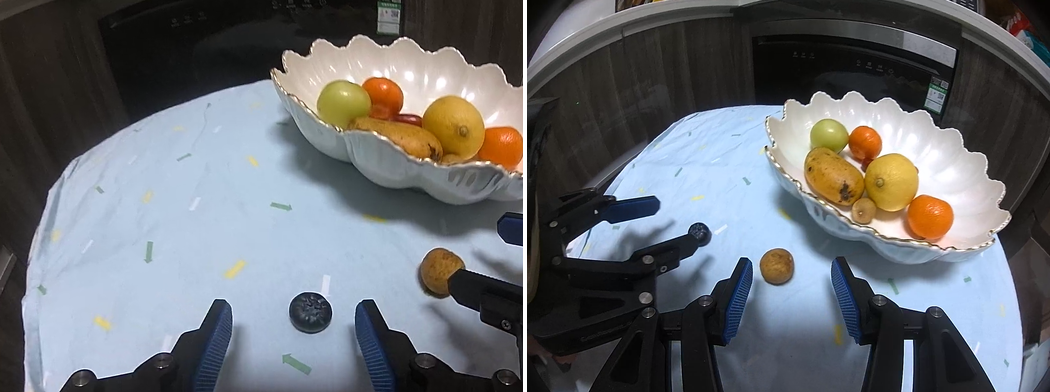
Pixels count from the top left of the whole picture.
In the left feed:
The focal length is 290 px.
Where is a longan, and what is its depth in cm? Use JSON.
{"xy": [438, 272], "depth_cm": 14.1}
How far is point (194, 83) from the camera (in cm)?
50.1
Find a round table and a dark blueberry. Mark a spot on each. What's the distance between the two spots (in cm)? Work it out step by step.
Round table: at (156, 204), depth ≈ 21.1 cm
Dark blueberry: at (310, 312), depth ≈ 13.9 cm
Difference across the image ≈ 13.2 cm
Depth difference = 21.1 − 13.9 = 7.2 cm
Total distance = √(difference across the image² + depth difference²) = √(13.2² + 7.2²) = 15.0 cm
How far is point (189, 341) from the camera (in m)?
0.09
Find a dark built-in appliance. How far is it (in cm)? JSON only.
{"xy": [250, 35], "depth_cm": 43.0}
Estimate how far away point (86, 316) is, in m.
0.14
